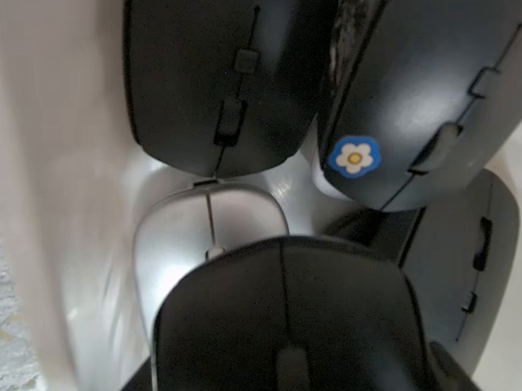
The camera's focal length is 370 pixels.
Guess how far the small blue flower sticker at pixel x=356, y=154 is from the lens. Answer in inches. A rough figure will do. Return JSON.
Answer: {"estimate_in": 4}
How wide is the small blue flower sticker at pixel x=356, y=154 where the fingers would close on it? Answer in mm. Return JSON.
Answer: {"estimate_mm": 13}
